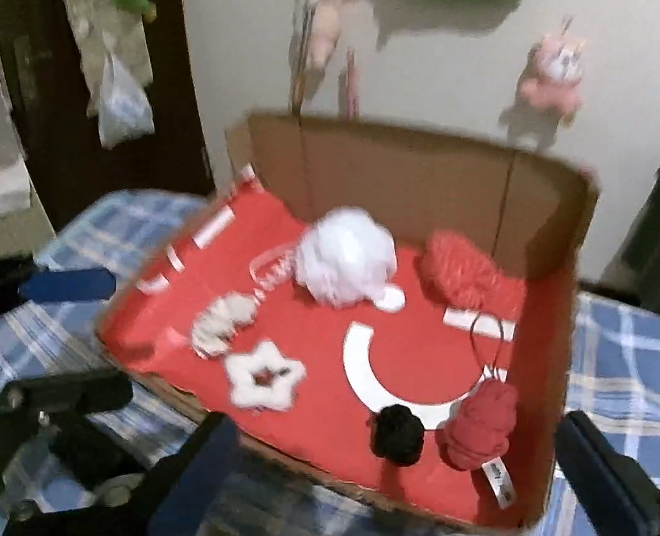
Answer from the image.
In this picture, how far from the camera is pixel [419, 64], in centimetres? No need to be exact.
108 centimetres
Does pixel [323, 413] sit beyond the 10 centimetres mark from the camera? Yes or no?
yes
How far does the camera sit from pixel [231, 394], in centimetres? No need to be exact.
30 centimetres
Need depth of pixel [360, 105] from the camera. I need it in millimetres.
1264 millimetres
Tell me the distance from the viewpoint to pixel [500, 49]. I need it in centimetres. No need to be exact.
93 centimetres
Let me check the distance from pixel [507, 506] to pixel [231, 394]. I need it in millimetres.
219 millimetres
